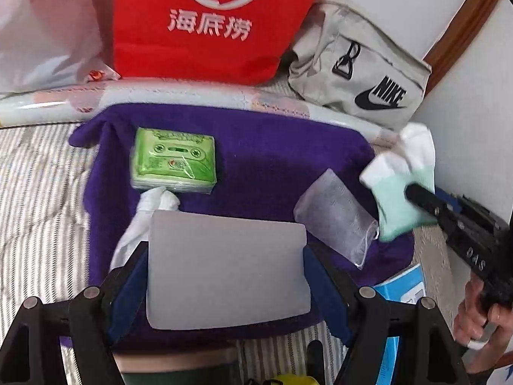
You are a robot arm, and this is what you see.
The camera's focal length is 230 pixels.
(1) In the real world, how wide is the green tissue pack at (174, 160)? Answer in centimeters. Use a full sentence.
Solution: Measured across, the green tissue pack at (174, 160) comes to 7.6 cm.
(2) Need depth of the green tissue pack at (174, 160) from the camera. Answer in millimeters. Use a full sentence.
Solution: Relative to the camera, the green tissue pack at (174, 160) sits at a depth of 194 mm.
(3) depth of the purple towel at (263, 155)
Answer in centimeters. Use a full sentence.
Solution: Along the camera's viewing axis, the purple towel at (263, 155) is 26.0 cm out.
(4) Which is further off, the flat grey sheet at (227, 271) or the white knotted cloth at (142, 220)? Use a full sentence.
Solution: Of the flat grey sheet at (227, 271) and the white knotted cloth at (142, 220), the camera is farther from the white knotted cloth.
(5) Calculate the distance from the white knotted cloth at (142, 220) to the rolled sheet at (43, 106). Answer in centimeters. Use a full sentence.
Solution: The white knotted cloth at (142, 220) and the rolled sheet at (43, 106) sit about 16.9 cm from each other.
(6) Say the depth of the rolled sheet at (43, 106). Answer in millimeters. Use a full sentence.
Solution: Along the camera's viewing axis, the rolled sheet at (43, 106) is 176 mm out.
